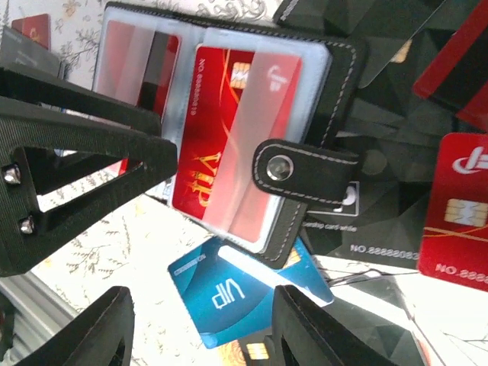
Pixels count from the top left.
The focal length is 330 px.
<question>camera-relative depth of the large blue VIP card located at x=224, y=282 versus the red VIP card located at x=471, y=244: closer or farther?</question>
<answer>Farther.</answer>
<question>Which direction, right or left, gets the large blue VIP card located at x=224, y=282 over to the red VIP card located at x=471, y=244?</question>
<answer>Right.</answer>
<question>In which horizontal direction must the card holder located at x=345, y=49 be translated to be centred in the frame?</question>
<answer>Left.</answer>
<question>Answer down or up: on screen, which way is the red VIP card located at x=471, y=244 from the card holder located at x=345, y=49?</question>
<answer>Down.</answer>
